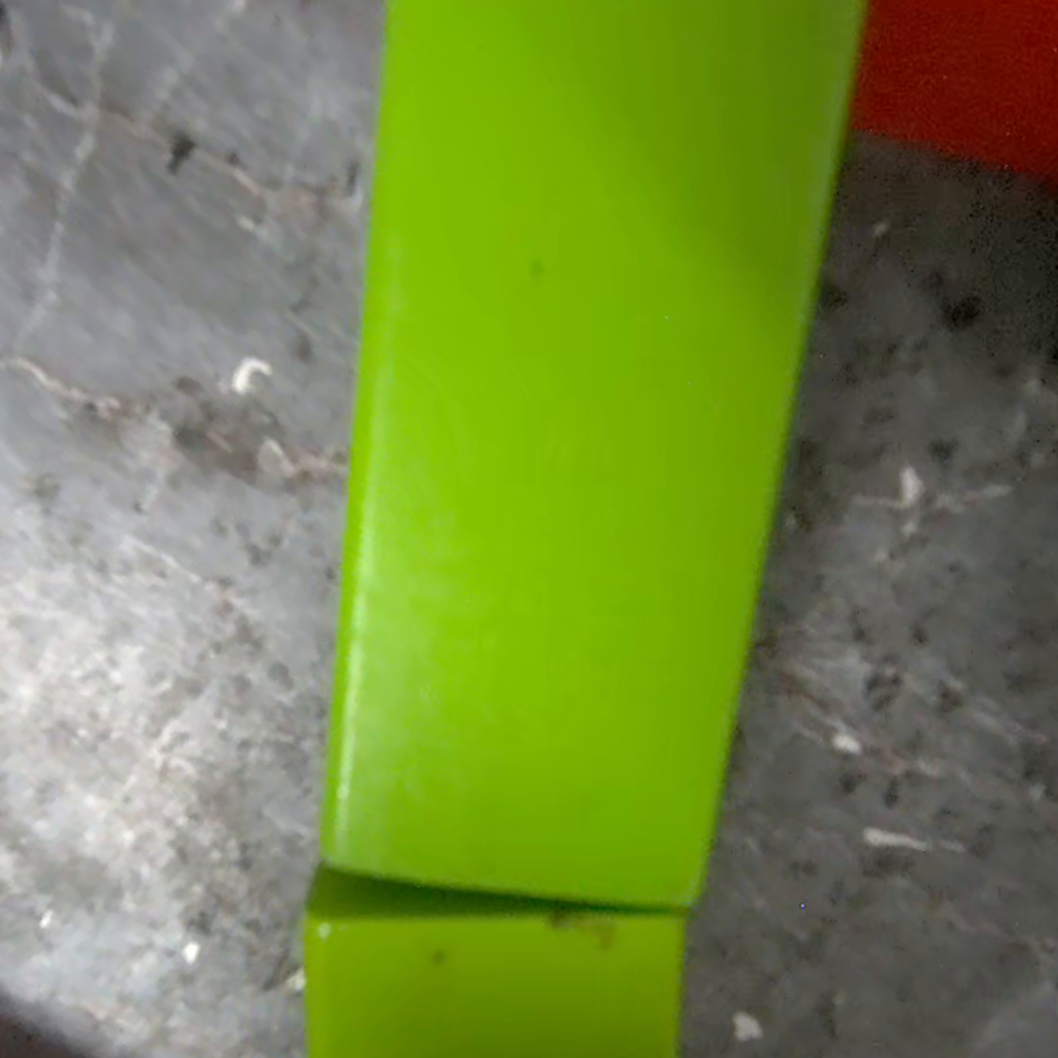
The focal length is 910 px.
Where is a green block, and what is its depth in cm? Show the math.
Position in the image: (614, 48)
Edge pixels: (360, 368), (786, 432)
Apparent size = √((786 − 360)² + (432 − 368)²) = 431 px
Actual size ≈ 2.8 cm
Distance = focal length × actual size ÷ apparent size = 910 × 2.8 ÷ 431 = 5.9 cm
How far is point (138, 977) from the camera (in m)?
0.102
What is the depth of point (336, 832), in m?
0.067
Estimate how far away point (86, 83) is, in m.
0.081
